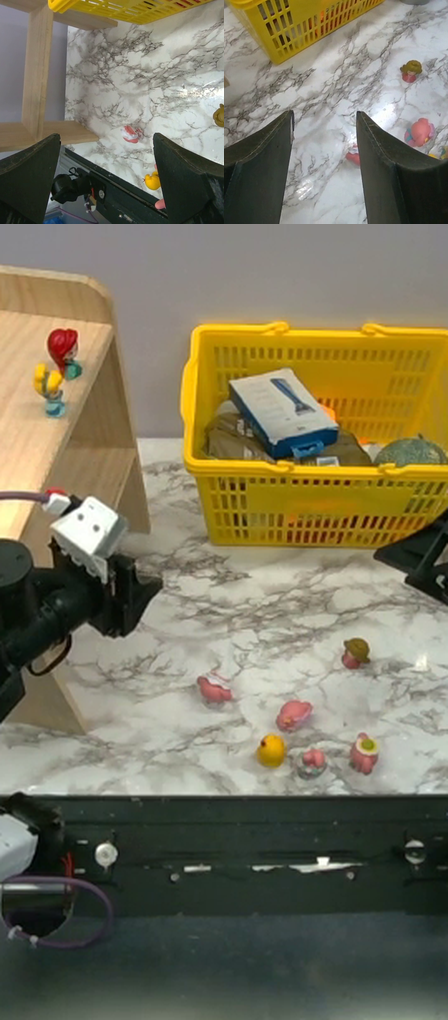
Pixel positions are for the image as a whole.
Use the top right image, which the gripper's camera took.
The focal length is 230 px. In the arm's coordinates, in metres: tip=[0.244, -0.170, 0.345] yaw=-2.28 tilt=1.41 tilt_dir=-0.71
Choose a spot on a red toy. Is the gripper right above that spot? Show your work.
Red toy: pixel (352, 155)
Spot straight below the gripper: (330, 185)
Error right in the image ~ 0.041 m
Error up in the image ~ 0.043 m
Image right, in the arm's axes = (cos(yaw), sin(yaw)) = (cos(-2.28), sin(-2.28)) = (-0.651, -0.759)
Image up, in the arm's axes = (-sin(yaw), cos(yaw)) = (0.759, -0.651)
Move = error right * image right + error up * image up = 0.041 * (-0.651, -0.759) + 0.043 * (0.759, -0.651) = (0.006, -0.059) m
Goal = tip + move = (0.244, -0.170) + (0.006, -0.059) = (0.250, -0.229) m
Length of the move = sqrt(0.006**2 + (-0.059)**2) = 0.059 m
Lined up (within 0.02 m)? 0.059 >= 0.02, so no
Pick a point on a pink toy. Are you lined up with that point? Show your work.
Pink toy: pixel (419, 131)
Spot straight below the gripper: (330, 185)
Error right in the image ~ 0.169 m
Error up in the image ~ 0.087 m
Image right, in the arm's axes = (cos(yaw), sin(yaw)) = (cos(-2.28), sin(-2.28)) = (-0.651, -0.759)
Image up, in the arm's axes = (-sin(yaw), cos(yaw)) = (0.759, -0.651)
Move = error right * image right + error up * image up = 0.169 * (-0.651, -0.759) + 0.087 * (0.759, -0.651) = (-0.044, -0.185) m
Goal = tip + move = (0.244, -0.170) + (-0.044, -0.185) = (0.200, -0.355) m
Length of the move = sqrt((-0.044)**2 + (-0.185)**2) = 0.190 m
Lined up (within 0.02 m)? 0.190 >= 0.02, so no
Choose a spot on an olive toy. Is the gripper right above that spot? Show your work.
Olive toy: pixel (411, 70)
Spot straight below the gripper: (330, 185)
Error right in the image ~ 0.179 m
Error up in the image ~ 0.230 m
Image right, in the arm's axes = (cos(yaw), sin(yaw)) = (cos(-2.28), sin(-2.28)) = (-0.651, -0.759)
Image up, in the arm's axes = (-sin(yaw), cos(yaw)) = (0.759, -0.651)
Move = error right * image right + error up * image up = 0.179 * (-0.651, -0.759) + 0.230 * (0.759, -0.651) = (0.058, -0.286) m
Goal = tip + move = (0.244, -0.170) + (0.058, -0.286) = (0.302, -0.456) m
Length of the move = sqrt(0.058**2 + (-0.286)**2) = 0.292 m
Lined up (within 0.02 m)? 0.292 >= 0.02, so no
